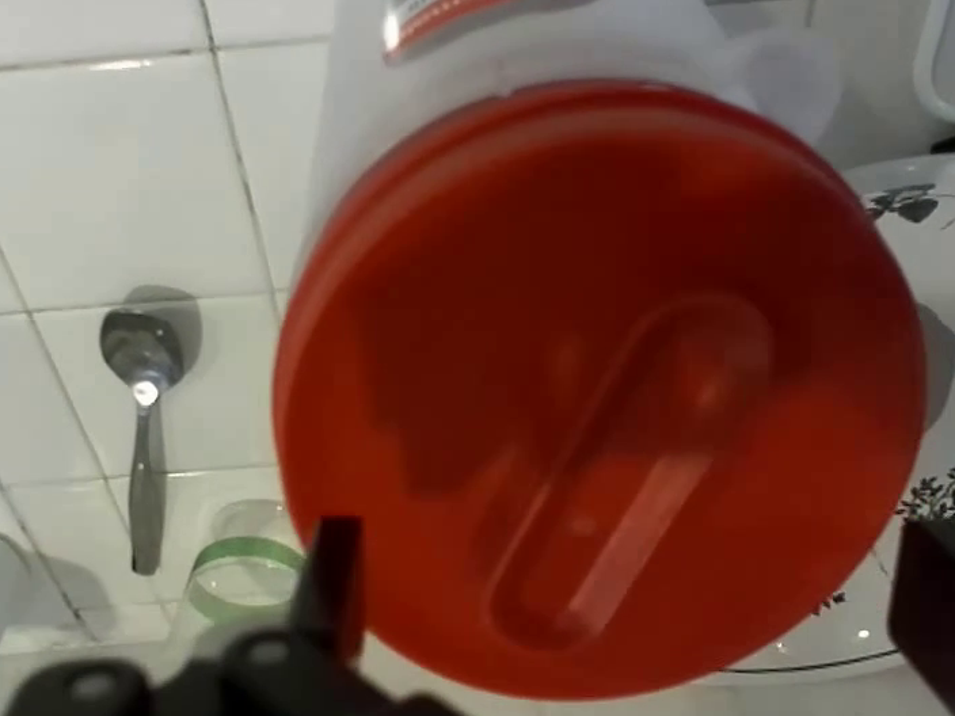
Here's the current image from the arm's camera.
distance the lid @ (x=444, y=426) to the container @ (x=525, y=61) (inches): 2.6
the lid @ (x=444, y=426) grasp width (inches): 4.4
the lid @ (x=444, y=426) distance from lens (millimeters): 170
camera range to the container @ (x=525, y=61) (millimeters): 175
